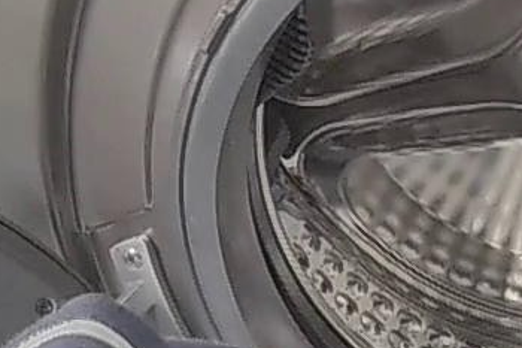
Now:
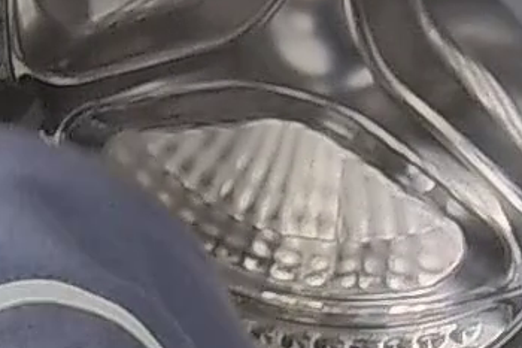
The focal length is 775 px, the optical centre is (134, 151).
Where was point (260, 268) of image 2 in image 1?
[521, 298]
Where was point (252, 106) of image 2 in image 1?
[500, 126]
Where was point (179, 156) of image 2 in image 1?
[426, 178]
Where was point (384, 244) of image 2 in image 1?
out of view
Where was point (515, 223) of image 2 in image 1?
out of view
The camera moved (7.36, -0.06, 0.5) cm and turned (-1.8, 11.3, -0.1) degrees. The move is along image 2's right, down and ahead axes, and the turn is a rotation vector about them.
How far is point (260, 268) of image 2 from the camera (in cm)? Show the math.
In image 1: (521, 298)
Lens distortion: too large to triangulate
Depth ≈ 61.9 cm
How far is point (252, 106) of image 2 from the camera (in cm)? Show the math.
In image 1: (500, 126)
Lens distortion: too large to triangulate
Depth ≈ 57.4 cm
